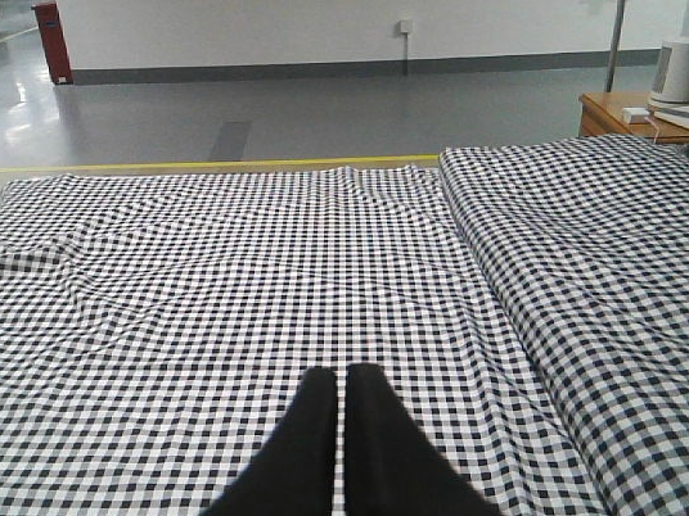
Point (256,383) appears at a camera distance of 0.830 m.
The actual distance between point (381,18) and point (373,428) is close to 4.693 m.
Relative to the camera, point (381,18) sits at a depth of 4.459 m.
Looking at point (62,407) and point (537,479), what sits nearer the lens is point (537,479).
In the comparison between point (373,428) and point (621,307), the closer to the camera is point (373,428).
